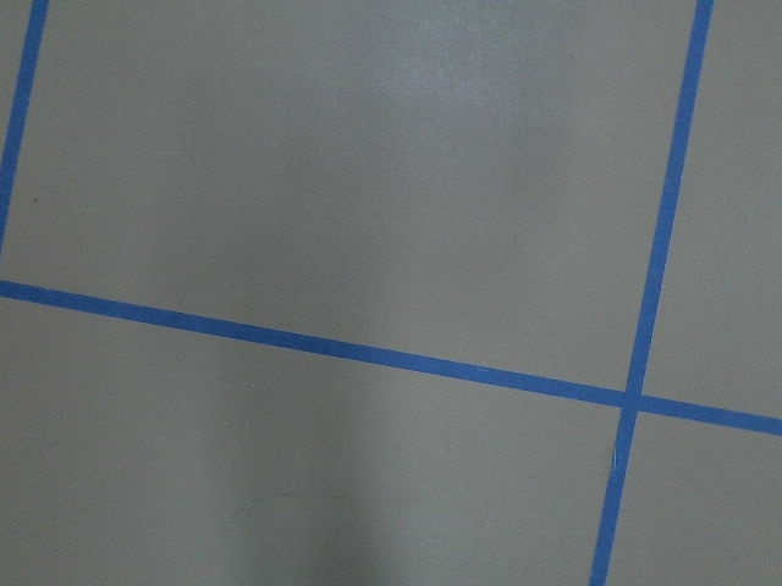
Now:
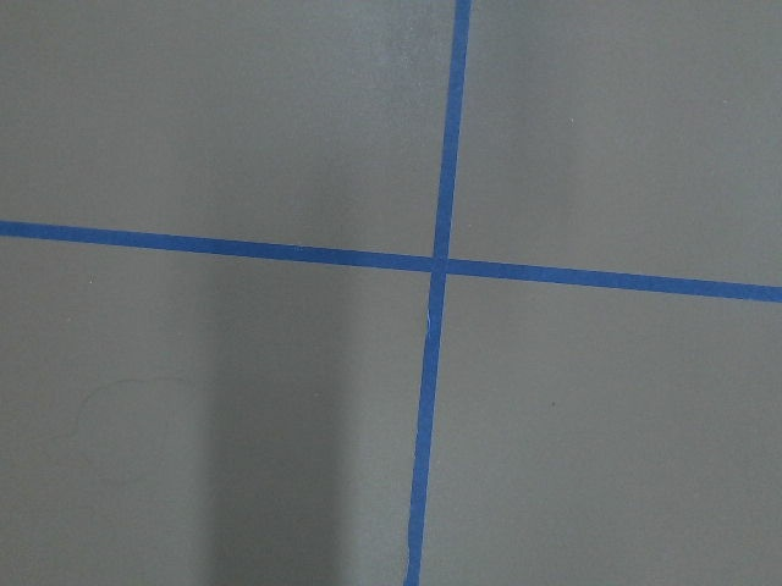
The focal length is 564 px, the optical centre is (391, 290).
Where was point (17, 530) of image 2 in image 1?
out of view
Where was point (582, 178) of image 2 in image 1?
out of view
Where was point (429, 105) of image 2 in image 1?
[637, 224]
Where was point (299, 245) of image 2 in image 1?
[480, 365]
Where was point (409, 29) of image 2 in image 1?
[624, 137]
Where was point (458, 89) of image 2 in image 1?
[671, 209]
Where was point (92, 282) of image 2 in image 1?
[247, 384]
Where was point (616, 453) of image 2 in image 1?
out of view
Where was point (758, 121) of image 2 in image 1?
out of view
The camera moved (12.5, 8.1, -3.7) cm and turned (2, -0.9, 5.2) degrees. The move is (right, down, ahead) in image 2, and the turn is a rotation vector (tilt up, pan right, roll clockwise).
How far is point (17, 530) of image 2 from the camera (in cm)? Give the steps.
Same point in image 1: out of view, so can't triangulate
Estimated depth ≈ 37.4 cm
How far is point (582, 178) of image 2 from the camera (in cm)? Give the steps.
Same point in image 1: out of view, so can't triangulate
Estimated depth ≈ 37.3 cm
